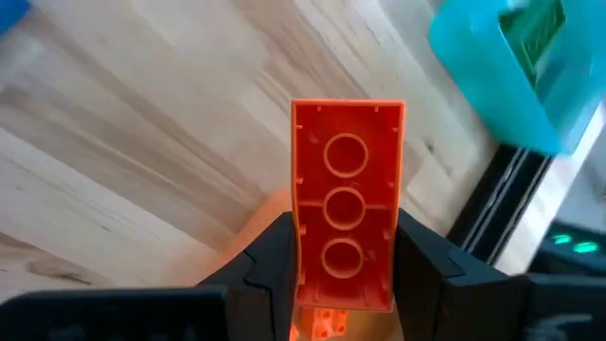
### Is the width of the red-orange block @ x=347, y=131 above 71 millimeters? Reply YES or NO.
NO.

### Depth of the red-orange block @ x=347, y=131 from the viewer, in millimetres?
84 millimeters.

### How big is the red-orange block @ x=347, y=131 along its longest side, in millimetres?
60 millimeters.

